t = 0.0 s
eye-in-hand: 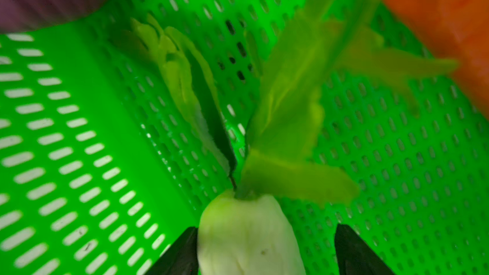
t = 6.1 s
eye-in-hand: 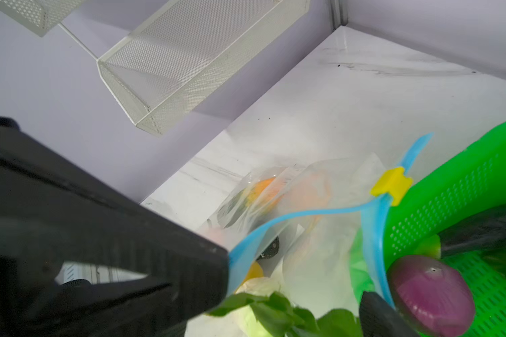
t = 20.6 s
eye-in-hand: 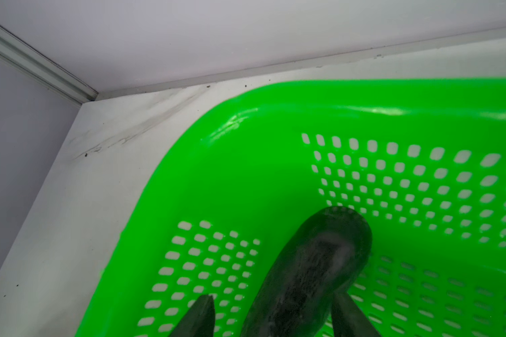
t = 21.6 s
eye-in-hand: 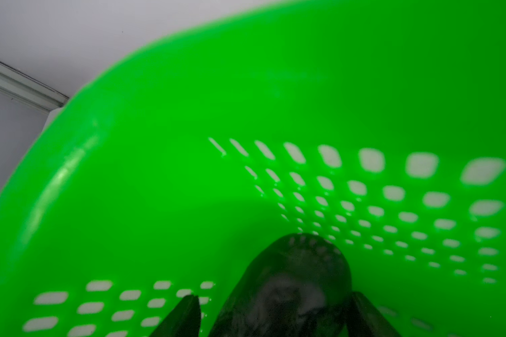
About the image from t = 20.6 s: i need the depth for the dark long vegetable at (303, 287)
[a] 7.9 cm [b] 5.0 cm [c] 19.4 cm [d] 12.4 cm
[d]
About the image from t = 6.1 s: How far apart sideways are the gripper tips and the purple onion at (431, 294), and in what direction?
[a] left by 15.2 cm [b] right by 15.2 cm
[b]
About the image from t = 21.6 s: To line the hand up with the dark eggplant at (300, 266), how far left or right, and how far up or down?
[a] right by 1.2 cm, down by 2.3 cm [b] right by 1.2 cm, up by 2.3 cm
[b]
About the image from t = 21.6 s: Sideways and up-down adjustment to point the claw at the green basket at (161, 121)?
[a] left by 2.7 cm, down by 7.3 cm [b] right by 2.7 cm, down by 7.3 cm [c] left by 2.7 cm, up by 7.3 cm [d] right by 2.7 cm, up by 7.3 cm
[c]
